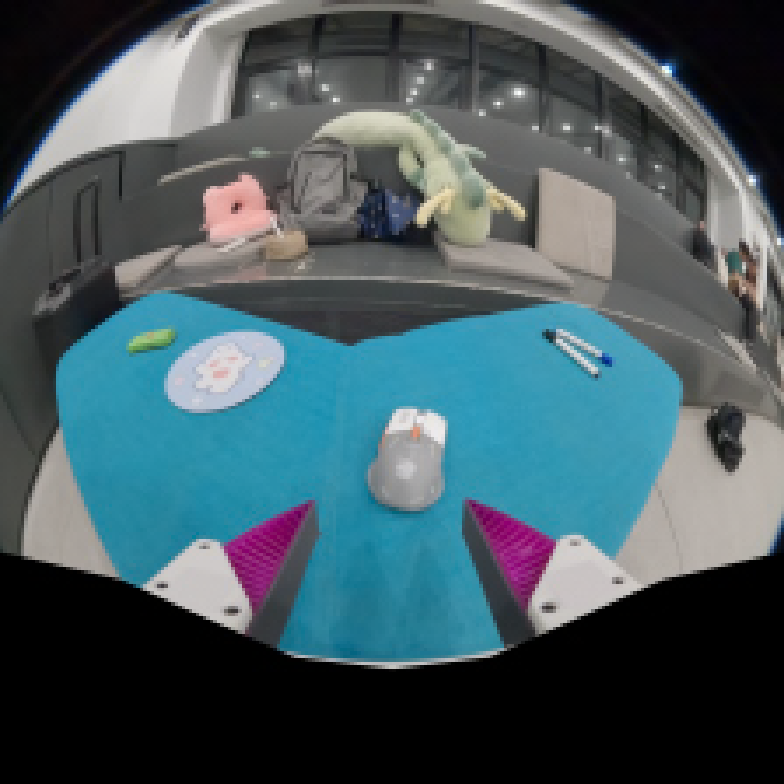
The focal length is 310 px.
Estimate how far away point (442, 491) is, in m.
0.288
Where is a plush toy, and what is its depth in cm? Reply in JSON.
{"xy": [460, 197], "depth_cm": 83.0}
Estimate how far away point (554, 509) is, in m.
0.273
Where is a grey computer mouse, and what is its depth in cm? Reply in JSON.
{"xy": [407, 474], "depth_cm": 26.2}
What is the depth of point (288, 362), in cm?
43.9
